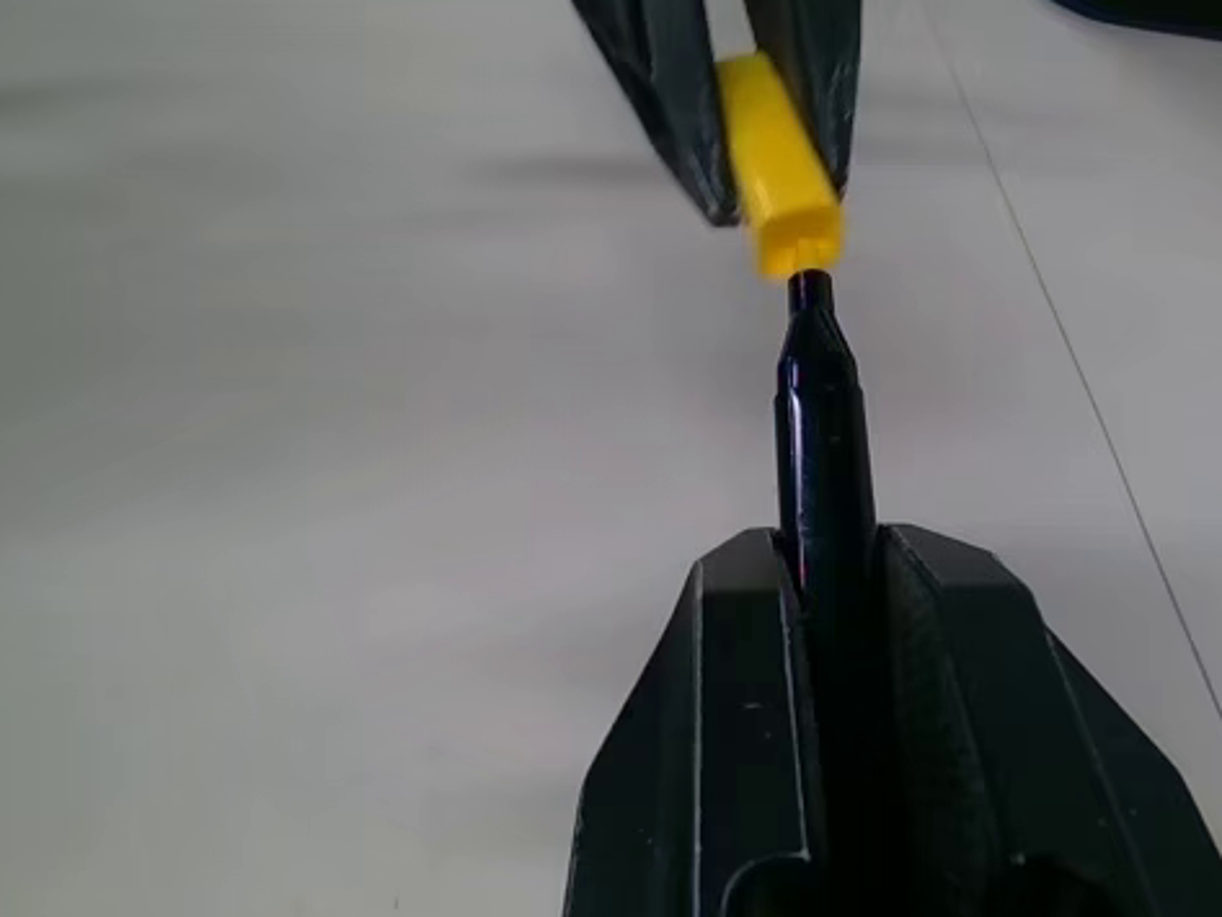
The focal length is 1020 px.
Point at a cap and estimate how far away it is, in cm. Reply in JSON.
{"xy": [776, 164], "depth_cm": 12.1}
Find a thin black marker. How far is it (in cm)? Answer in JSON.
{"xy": [815, 453], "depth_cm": 9.8}
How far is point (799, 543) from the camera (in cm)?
9.4
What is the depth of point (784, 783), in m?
0.062
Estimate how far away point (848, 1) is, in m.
0.130
